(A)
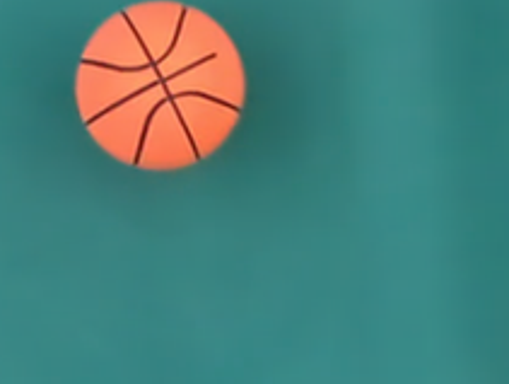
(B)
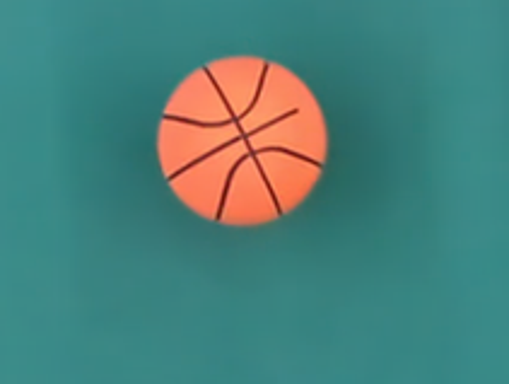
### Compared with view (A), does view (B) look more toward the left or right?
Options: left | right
left

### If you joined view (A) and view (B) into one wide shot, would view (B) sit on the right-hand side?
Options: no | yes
no

